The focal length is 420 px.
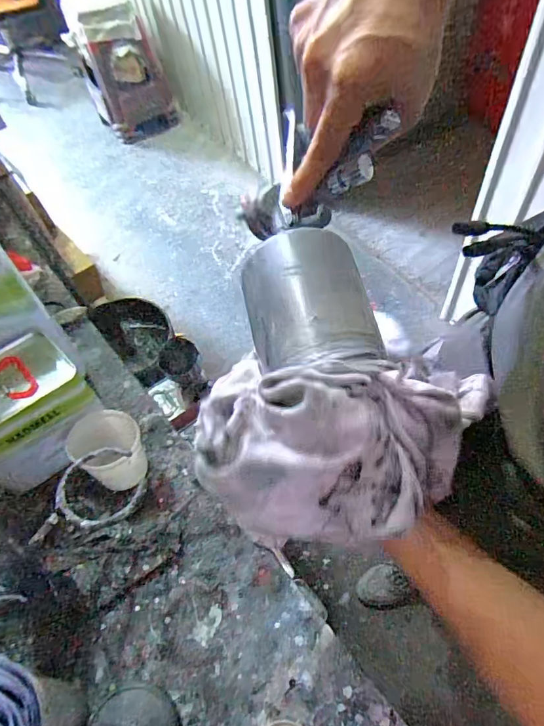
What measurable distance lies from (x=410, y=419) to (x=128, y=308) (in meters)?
1.191

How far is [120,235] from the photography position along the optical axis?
2066mm

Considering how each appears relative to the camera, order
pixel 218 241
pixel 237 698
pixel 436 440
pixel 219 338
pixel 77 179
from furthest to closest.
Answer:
pixel 77 179 > pixel 218 241 > pixel 219 338 > pixel 237 698 > pixel 436 440

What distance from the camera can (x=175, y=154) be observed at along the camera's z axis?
2.292 metres

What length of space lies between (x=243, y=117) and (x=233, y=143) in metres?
0.353

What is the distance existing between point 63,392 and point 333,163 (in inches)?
17.94

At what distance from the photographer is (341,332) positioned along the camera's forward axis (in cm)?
26.0

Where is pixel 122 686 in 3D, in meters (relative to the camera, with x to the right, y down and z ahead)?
(-0.180, 0.394, 0.476)

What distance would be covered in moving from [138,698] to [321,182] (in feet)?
1.902

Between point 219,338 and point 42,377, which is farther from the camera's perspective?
point 219,338

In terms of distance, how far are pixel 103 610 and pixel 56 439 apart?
0.247 meters

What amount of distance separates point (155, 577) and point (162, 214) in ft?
6.103

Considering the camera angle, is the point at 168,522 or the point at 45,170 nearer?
the point at 168,522

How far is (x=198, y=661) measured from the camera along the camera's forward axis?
492 millimetres

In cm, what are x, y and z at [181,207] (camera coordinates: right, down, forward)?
(-39.7, -68.4, 215.7)

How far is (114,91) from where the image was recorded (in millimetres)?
2280

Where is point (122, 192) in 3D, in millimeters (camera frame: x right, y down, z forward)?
(-677, -761, 2238)

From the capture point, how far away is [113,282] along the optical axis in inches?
73.72

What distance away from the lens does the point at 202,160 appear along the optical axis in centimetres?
228.2

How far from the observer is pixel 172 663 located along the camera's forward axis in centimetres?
49.2

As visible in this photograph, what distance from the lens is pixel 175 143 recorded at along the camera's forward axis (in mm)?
2446

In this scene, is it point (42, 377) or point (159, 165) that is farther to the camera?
point (159, 165)

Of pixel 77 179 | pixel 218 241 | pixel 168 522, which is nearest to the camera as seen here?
pixel 168 522
